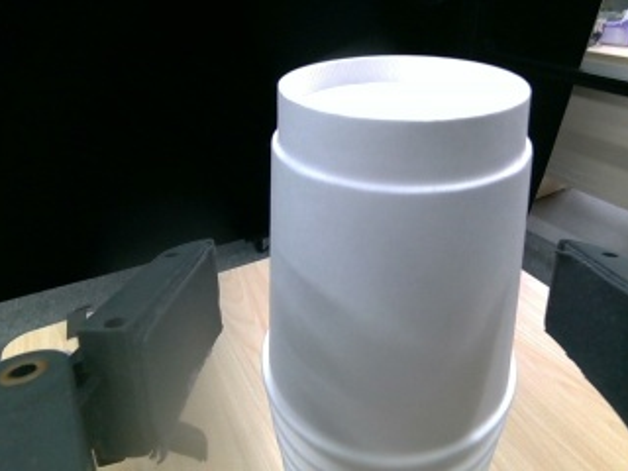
(1) Is the point at <314, 448> farther from the camera than the point at <24, 183>?
Solution: No.
(2) Is the point at <24, 305> farther from the camera than the point at <446, 234>?
Solution: Yes.
(3) Is the point at <14, 277> farther from the camera than the point at <238, 403>?
Solution: Yes.
